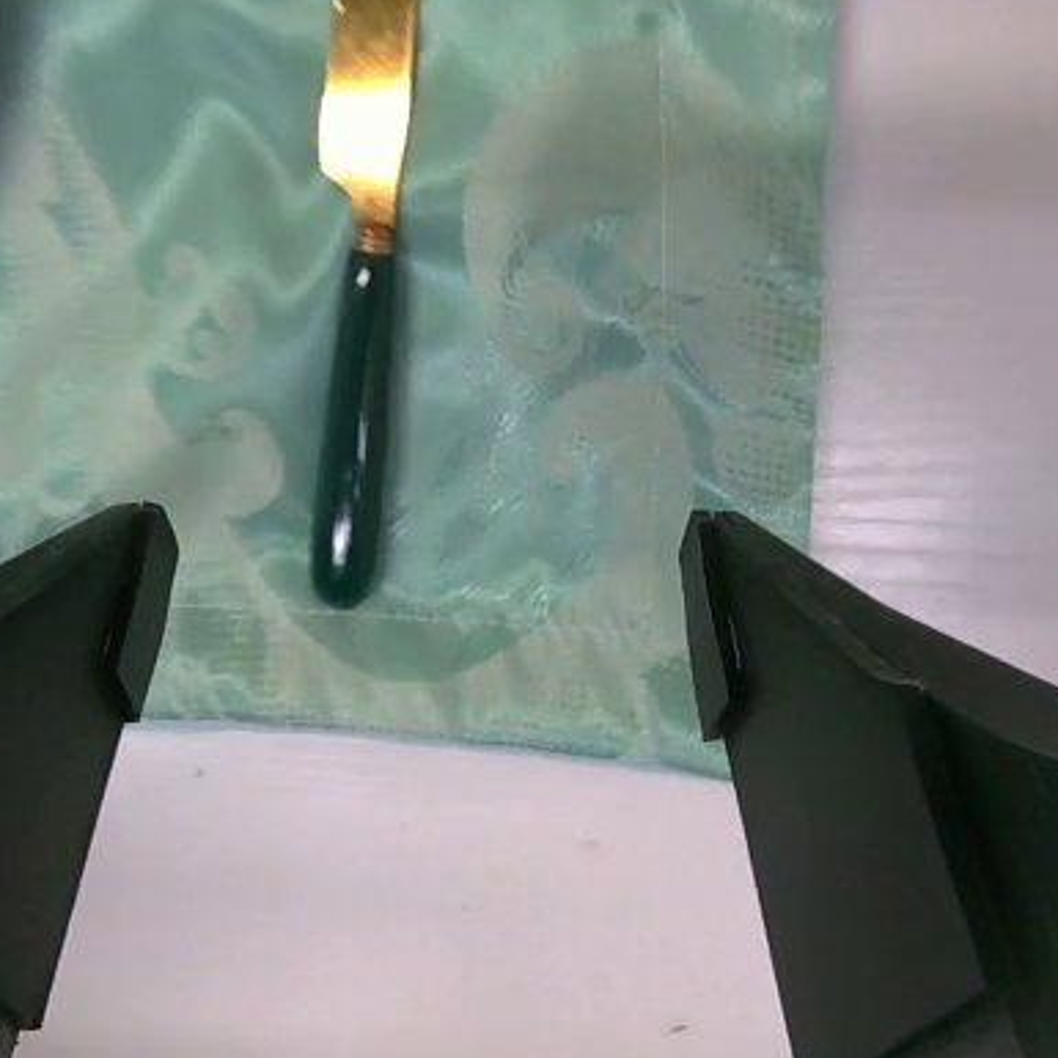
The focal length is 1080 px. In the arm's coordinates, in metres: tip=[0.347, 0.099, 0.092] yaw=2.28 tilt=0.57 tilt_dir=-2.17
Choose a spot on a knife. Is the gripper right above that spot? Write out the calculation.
Knife: at (364, 267)
Spot straight below the gripper: (498, 374)
Offset right in the image ≈ -0.026 m
Offset up in the image ≈ 0.021 m
Image right, in the arm's axes = (cos(yaw), sin(yaw)) = (cos(2.28), sin(2.28)) = (-0.651, 0.759)
Image up, in the arm's axes = (-sin(yaw), cos(yaw)) = (-0.759, -0.651)
Move = offset right × image right + offset up × image up = -0.026 × (-0.651, 0.759) + 0.021 × (-0.759, -0.651) = (0.001, -0.033) m
Target = tip + move = (0.347, 0.099) + (0.001, -0.033) = (0.348, 0.066) m
Length of the move = √(0.001² + (-0.033)²) = 0.033 m
Lined up (within 0.02 m)? 0.033 ≥ 0.02, so no
